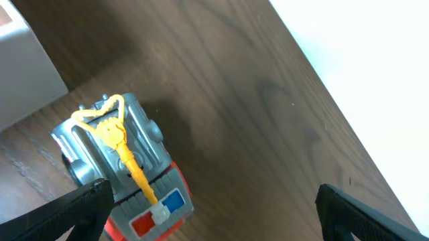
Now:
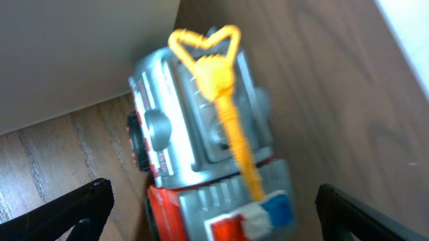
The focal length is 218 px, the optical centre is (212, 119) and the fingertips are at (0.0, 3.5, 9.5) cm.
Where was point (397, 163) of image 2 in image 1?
[282, 107]
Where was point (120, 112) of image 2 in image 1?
[39, 125]
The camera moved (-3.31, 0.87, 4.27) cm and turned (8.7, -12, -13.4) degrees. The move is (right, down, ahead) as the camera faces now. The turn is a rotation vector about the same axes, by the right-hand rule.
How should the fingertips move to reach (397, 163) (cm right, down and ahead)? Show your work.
In image 1: (282, 107)
Lens distortion: small
Corrected for the turn = (282, 107) rotated by (-8.7, 12, 13.4) degrees = (334, 165)
Parallax in x = 334 - 397 = -63 px
Pixels from centre = 334 - 212 = 122 px
Depth = (focal length × move right - pixels from centre × move ahead) / parallax = (218 × (-3.31) - 122 × 4.27) / (-63) = (-721.58 - 520.94) / (-63) = -1242.52 / (-63) = 19.7 cm
Right of the camera ≈ 16.9 cm
Down from the camera ≈ 4.1 cm
From the fingertips = (right, down, depth) - fingertips = (16.9, 4.1, 19.7) - (0.0, 3.5, 9.5) = (16.9, 0.6, 10.2) cm
Between the fingers? no
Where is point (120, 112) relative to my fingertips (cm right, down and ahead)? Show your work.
In image 1: (39, 125)
Lens distortion: small
Corrected for the turn = (39, 125) rotated by (-8.7, 12, 13.4) degrees = (102, 125)
Parallax in x = 102 - 120 = -18 px
Pixels from centre = 102 - 212 = -110 px
Depth = (focal length × move right - pixels from centre × move ahead) / parallax = (218 × (-3.31) - (-110) × 4.27) / (-18) = (-721.58 - (-469.7)) / (-18) = -251.88 / (-18) = 14.0 cm
Right of the camera = (x - centre x) × depth / focal length = (120 - 212) × 14.0 / 218 = -5.9 cm
Down from the camera = (y - centre y) × depth / focal length = (112 - 119) × 14.0 / 218 = -0.4 cm
From the fingertips = (right, down, depth) - fingertips = (-5.9, -0.4, 14.0) - (0.0, 3.5, 9.5) = (-5.9, -3.9, 4.5) cm
Between the fingers? no
